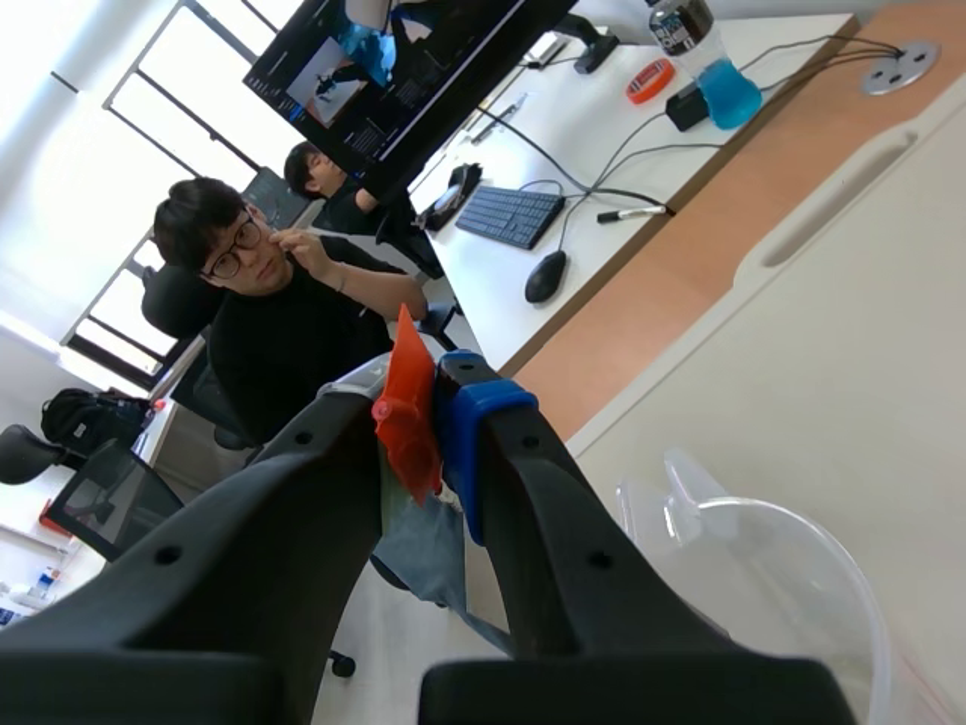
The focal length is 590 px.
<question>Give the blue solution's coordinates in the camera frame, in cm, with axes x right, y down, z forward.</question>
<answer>(32.9, -35.7, 80.0)</answer>
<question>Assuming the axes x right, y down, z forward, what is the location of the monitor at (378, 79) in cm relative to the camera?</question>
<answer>(-22.4, -54.9, 115.3)</answer>
